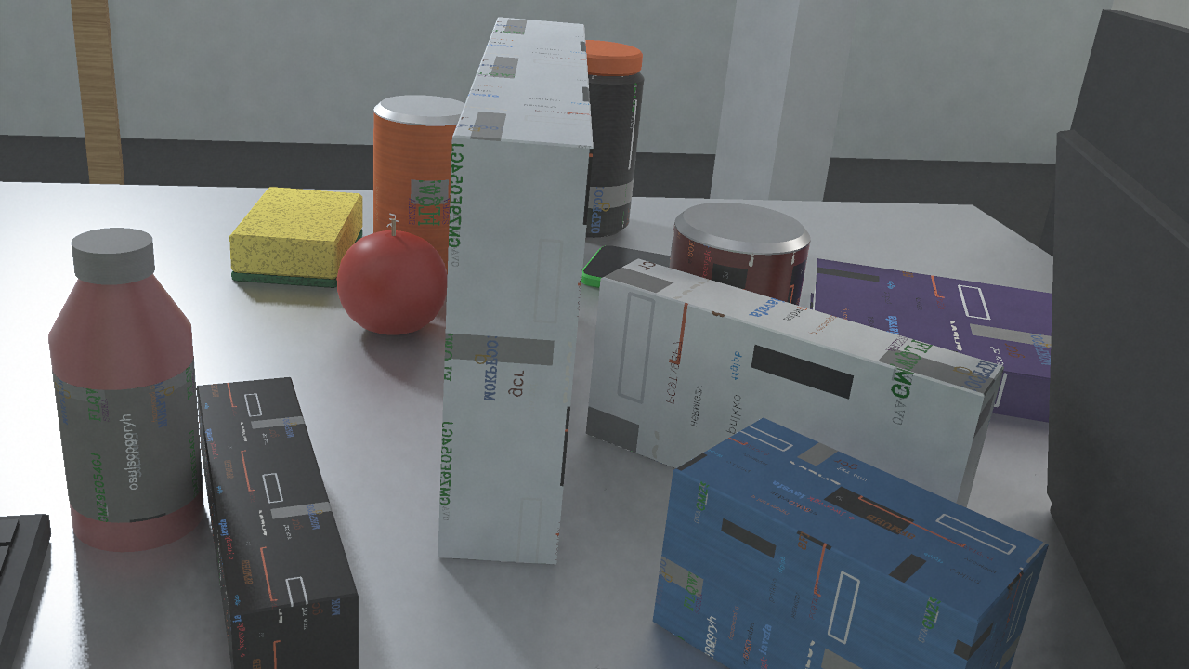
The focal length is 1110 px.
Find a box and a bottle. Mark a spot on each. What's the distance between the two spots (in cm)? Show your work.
Box: at (514, 293), depth ≈ 43.4 cm
Bottle: at (125, 399), depth ≈ 44.2 cm
Offset in the image plane ≈ 16.1 cm
Depth offset = 44.2 - 43.4 = 0.8 cm
Distance = sqrt(offset in the image plane^2 + depth offset^2) = sqrt(16.1^2 + 0.8^2) = 16.1 cm
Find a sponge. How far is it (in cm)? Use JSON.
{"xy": [295, 237], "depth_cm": 73.5}
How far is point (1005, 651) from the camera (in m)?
0.409
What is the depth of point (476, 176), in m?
0.414
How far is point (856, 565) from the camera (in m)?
0.383
